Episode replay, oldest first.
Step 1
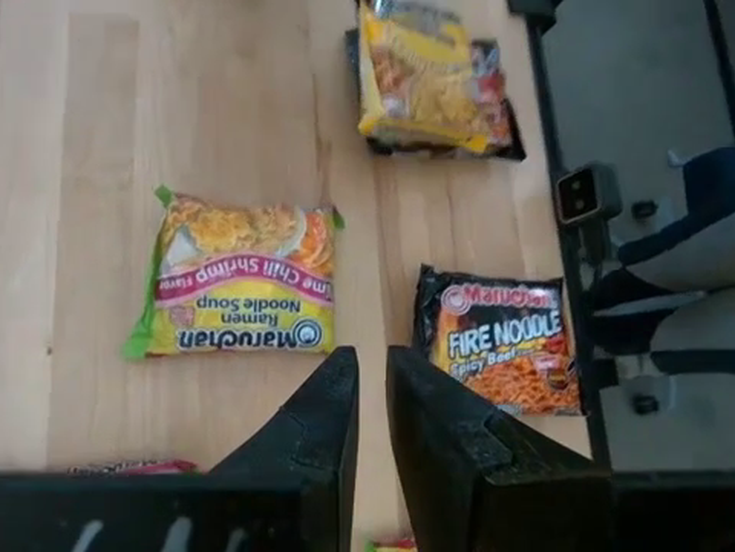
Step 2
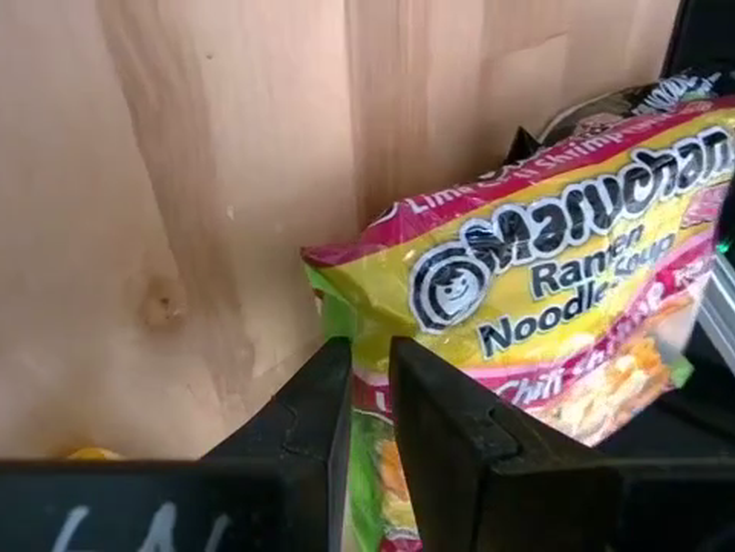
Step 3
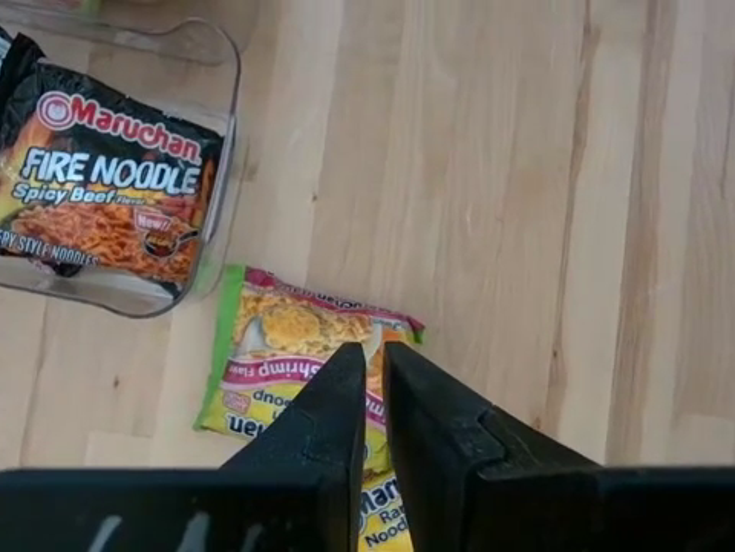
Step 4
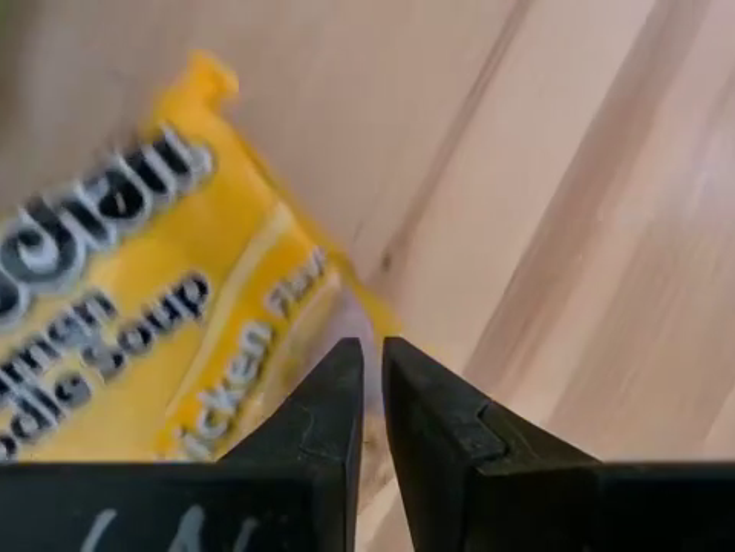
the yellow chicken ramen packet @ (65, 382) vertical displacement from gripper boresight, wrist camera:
down 6 mm
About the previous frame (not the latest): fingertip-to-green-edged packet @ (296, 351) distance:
224 mm
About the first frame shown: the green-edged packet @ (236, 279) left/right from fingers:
left 71 mm
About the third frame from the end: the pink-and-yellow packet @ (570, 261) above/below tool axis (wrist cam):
up 19 mm
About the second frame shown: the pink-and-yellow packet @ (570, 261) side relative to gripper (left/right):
right
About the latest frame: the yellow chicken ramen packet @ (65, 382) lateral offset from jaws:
left 71 mm
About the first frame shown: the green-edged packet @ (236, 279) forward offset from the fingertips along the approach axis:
210 mm
